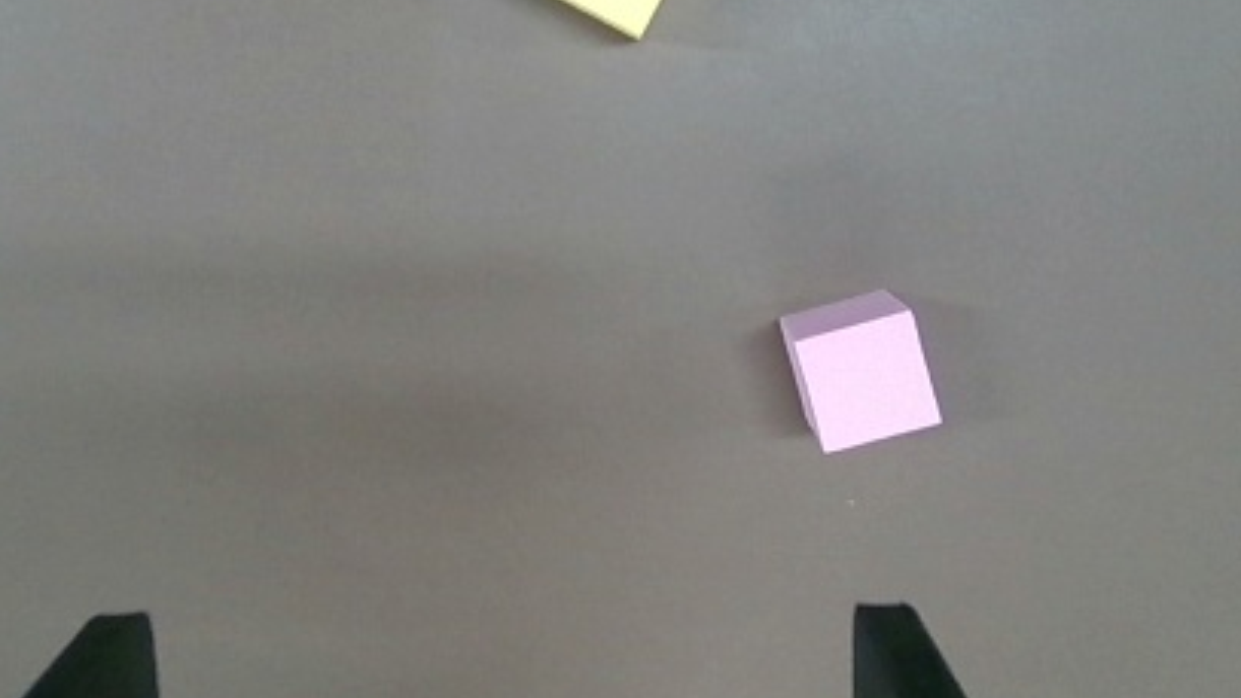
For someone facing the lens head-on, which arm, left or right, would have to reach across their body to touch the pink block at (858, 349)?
Right
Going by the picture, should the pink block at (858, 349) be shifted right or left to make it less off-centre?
Left
